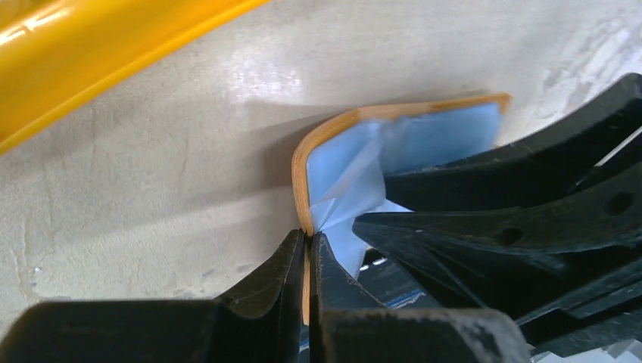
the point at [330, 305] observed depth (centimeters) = 7
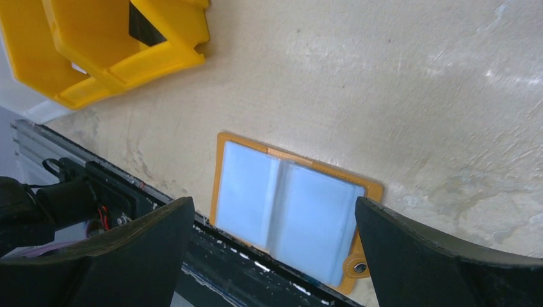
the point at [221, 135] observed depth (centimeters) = 27
